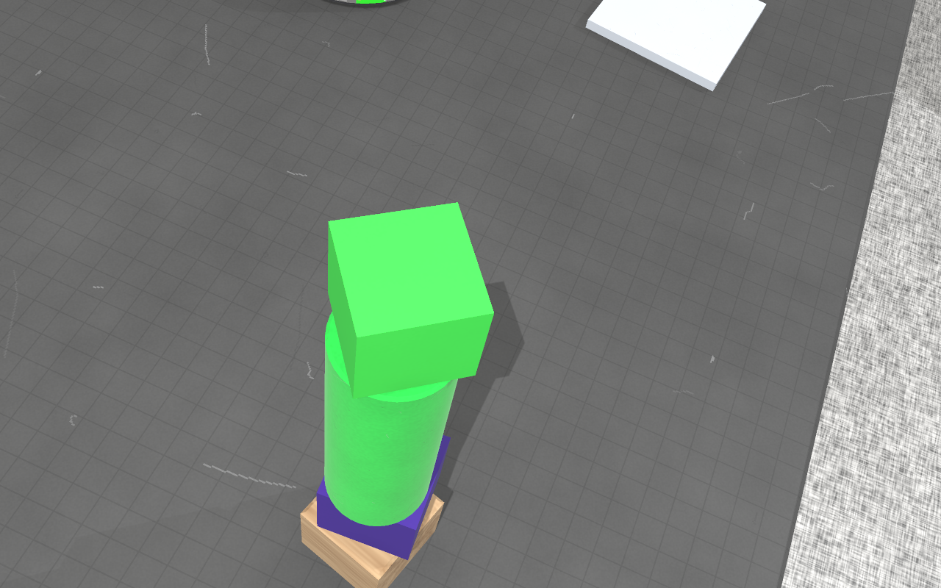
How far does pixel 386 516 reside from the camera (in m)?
0.249

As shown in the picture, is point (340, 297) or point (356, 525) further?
point (356, 525)

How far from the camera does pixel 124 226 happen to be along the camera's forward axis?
36.4 cm

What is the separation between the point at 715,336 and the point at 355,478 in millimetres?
193

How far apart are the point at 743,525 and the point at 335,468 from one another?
0.168 m

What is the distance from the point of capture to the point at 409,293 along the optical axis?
0.562 ft

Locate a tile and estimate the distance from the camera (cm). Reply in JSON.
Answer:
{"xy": [680, 32], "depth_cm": 45.6}

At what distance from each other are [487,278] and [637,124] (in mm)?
112

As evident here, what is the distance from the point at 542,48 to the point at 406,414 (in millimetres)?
290

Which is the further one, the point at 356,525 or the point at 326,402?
the point at 356,525

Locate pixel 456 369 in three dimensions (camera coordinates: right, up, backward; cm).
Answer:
(-0.3, -1.5, -18.8)

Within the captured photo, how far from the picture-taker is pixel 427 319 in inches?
6.65

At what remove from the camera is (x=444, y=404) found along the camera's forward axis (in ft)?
0.663

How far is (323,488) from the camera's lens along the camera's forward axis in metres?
0.259

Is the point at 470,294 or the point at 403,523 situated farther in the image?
the point at 403,523

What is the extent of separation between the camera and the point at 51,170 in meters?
0.373

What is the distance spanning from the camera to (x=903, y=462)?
1.386 meters

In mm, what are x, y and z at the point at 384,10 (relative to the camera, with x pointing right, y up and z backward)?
(-40, 132, -444)
